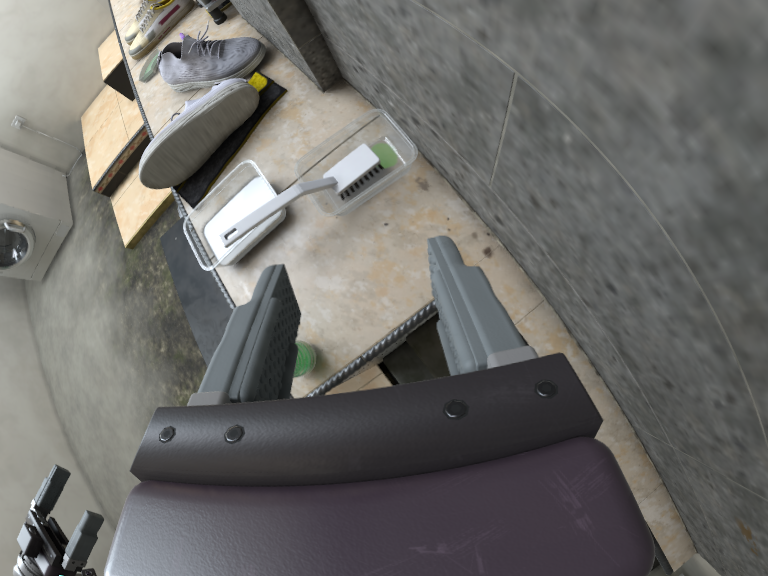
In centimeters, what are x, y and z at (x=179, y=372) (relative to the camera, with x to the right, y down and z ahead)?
(-90.6, 37.5, 134.0)

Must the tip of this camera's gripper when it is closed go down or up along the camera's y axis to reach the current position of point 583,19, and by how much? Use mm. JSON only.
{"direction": "up", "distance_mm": 113}

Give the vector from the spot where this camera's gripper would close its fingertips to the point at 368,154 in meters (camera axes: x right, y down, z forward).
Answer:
(-0.013, -0.198, 0.350)

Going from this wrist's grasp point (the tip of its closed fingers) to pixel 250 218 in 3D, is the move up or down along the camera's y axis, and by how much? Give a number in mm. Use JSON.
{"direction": "up", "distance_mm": 92}

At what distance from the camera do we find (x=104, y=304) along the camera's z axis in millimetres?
1489

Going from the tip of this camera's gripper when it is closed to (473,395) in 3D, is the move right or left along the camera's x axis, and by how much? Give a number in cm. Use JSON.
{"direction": "right", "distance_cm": 2.7}

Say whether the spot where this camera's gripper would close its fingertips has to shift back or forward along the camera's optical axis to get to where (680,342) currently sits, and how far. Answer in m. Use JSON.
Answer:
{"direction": "forward", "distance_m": 0.041}

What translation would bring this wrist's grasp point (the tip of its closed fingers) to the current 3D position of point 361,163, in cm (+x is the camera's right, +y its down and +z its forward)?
(-2.3, -18.3, 35.1)

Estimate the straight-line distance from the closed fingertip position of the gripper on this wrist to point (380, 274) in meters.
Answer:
0.367

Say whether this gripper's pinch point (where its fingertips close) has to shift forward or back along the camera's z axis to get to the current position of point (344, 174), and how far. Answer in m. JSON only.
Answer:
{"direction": "forward", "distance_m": 0.354}

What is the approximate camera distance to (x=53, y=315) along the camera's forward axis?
5.303 feet

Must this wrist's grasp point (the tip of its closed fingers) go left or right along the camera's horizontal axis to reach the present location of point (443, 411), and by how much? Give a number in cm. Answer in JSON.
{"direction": "right", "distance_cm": 2.1}

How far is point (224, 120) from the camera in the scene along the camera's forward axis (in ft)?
1.823

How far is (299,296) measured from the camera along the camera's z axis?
1.775 ft

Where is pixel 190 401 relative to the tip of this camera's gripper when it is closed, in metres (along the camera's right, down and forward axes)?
(-0.041, 0.035, -0.072)

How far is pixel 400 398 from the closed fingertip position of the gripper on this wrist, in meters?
0.094

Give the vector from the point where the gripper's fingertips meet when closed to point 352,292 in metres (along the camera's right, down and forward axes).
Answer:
(-0.037, 0.011, 0.372)

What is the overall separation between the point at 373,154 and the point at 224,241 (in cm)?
25.2
